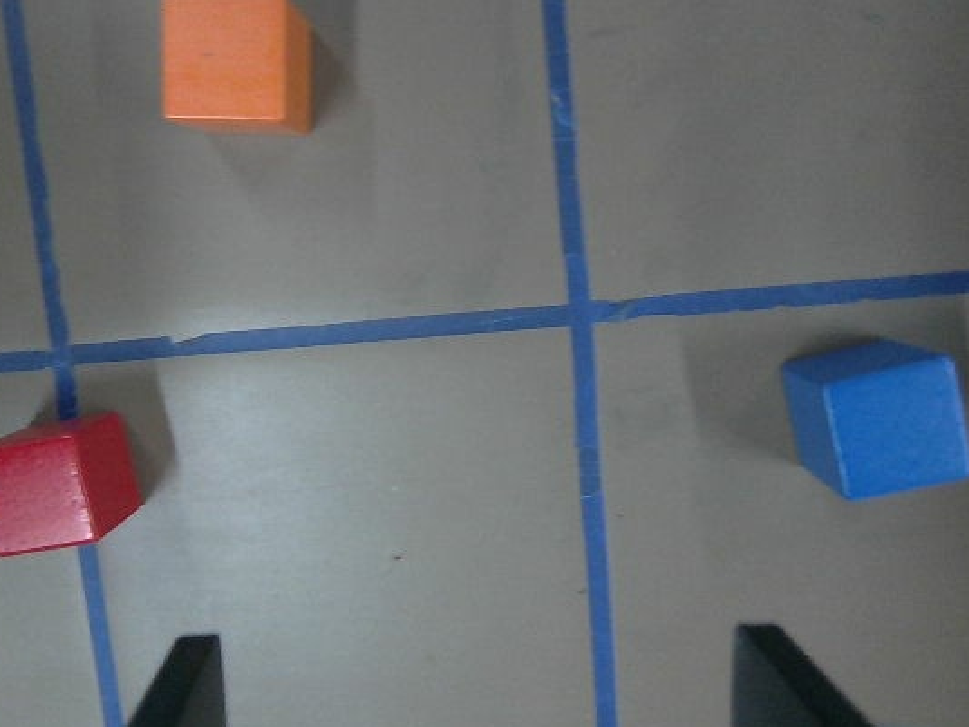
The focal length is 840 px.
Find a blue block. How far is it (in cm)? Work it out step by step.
Pixel: (874, 409)
Edge pixels: (863, 346), (891, 491)
Span in pixels = sqrt((891 - 863)^2 + (491 - 346)^2) = 148 px
Physical span: about 6.2 cm
Distance = focal length * physical span / span in pixels = 840 * 6.2 / 148 = 35.2 cm
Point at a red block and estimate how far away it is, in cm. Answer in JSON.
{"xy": [55, 481], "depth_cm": 35.8}
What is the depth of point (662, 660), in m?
0.395
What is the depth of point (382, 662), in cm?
40.7
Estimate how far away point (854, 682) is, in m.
0.388
